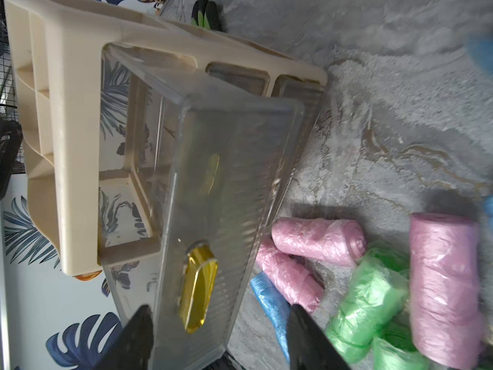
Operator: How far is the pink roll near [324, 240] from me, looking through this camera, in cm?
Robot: 25.8 cm
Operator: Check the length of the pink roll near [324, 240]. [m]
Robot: 0.102 m
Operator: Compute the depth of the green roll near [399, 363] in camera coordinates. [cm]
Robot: 20.9 cm
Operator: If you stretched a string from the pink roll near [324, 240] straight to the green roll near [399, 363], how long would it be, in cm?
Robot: 10.3 cm
